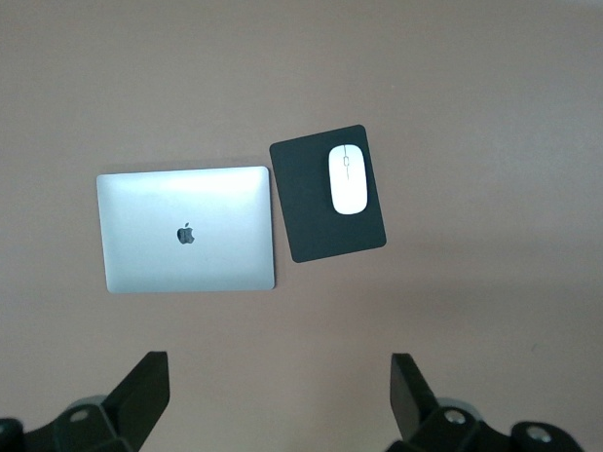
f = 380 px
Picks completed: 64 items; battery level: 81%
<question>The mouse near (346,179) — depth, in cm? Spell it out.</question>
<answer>sixty-one centimetres</answer>
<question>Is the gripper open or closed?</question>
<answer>Open</answer>
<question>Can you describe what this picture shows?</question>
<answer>A closed silver laptop lies on a plain beige surface beside a dark mouse pad with a white mouse on it, with two black gripper fingers at the bottom edge.</answer>
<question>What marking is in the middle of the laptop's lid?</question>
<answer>A dark apple logo</answer>
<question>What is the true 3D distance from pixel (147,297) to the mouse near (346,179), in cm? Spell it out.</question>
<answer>forty-one centimetres</answer>
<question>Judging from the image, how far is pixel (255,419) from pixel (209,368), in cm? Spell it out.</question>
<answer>thirteen centimetres</answer>
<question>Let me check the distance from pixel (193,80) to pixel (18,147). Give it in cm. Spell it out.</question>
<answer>thirty-four centimetres</answer>
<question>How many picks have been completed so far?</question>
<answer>64 items have been picked so far.</answer>
